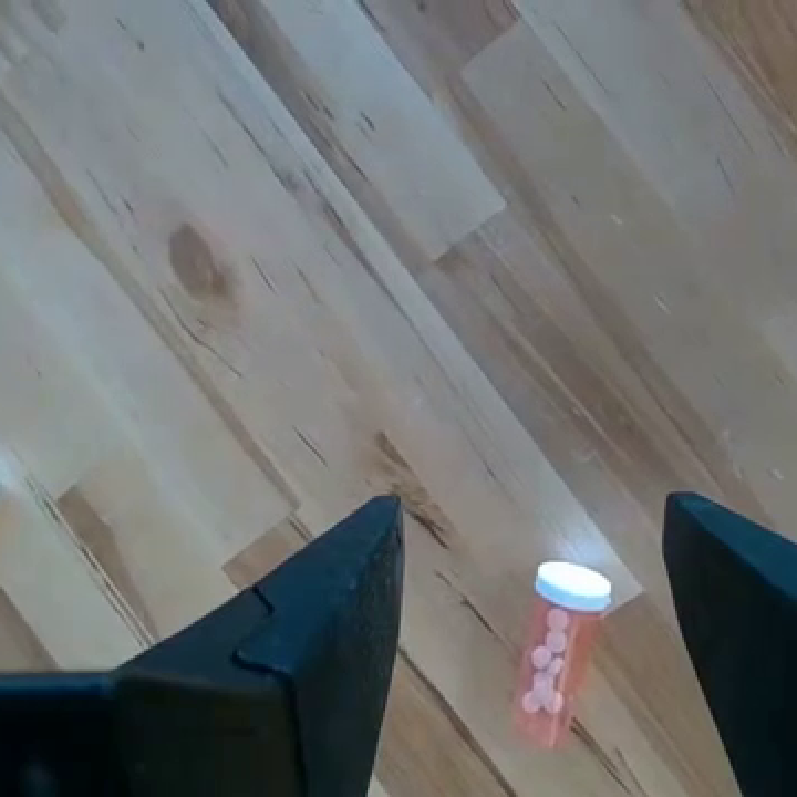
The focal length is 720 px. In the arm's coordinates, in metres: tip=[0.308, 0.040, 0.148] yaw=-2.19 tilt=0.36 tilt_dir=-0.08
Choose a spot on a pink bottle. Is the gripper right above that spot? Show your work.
Pink bottle: pixel (552, 643)
Going straight down, the gripper lands at: (585, 427)
Offset right in the picture ≈ -0.011 m
Offset up in the picture ≈ -0.080 m
Picture right, in the arm's axes = (cos(yaw), sin(yaw)) = (cos(-2.19), sin(-2.19)) = (-0.580, -0.814)
Picture up, in the arm's axes = (-sin(yaw), cos(yaw)) = (0.814, -0.580)
Move = offset right · picture right + offset up · picture up = -0.011 · (-0.580, -0.814) + (-0.080) · (0.814, -0.580) = (-0.059, 0.055) m
Goal = tip + move = (0.308, 0.040) + (-0.059, 0.055) = (0.249, 0.095) m
Length of the move = √((-0.059)² + 0.055²) = 0.081 m
Lined up (within 0.02 m)? 0.081 ≥ 0.02, so no
